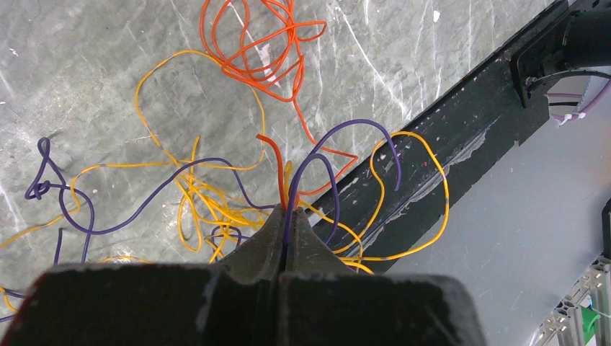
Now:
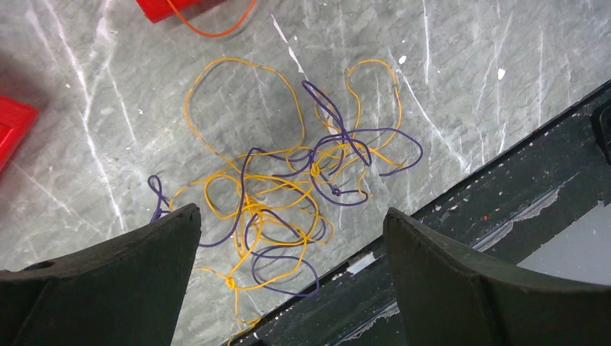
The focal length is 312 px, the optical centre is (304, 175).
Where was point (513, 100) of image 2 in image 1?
[447, 44]
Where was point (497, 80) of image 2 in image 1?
[433, 22]
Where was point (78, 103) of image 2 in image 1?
out of view
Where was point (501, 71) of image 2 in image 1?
[436, 13]
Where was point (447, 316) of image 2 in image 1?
on the gripper
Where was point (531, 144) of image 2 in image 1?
[463, 89]
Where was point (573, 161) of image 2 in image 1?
[496, 105]
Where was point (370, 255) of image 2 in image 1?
[320, 211]
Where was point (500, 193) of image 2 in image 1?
[437, 138]
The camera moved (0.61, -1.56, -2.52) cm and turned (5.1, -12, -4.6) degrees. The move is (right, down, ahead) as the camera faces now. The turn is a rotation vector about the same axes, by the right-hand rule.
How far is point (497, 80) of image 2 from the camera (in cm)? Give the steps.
Same point in image 1: (433, 22)
Lens distortion: small
Without the rotation = (433, 22) rotated by (-5.1, 12, 4.6) degrees = (523, 53)
Shift in y = 53 - 80 = -27 px
Pixels from centre = 53 - 175 = -122 px
Depth = (focal length * move down - pixels from centre * move ahead) / shift = (312 * (-1.56) - (-122) * (-2.52)) / (-27) = (-486.72 - 307.44) / (-27) = -794.16 / (-27) = 29.4 cm
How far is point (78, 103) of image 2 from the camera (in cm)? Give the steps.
Same point in image 1: out of view, so can't triangulate
Depth ≈ 22.4 cm
